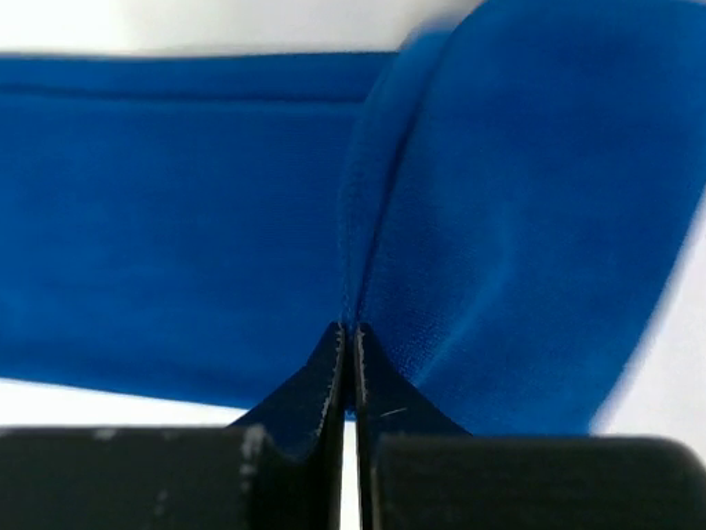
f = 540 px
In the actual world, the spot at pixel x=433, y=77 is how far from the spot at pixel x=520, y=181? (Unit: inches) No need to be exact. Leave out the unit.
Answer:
2
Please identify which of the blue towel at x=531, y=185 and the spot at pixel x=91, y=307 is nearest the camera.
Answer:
blue towel at x=531, y=185
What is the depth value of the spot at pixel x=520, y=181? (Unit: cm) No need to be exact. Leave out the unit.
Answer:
20
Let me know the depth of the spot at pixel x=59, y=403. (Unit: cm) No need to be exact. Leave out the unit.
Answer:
28
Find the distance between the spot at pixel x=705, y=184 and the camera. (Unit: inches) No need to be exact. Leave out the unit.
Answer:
8
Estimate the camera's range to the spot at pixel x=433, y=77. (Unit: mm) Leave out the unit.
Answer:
199
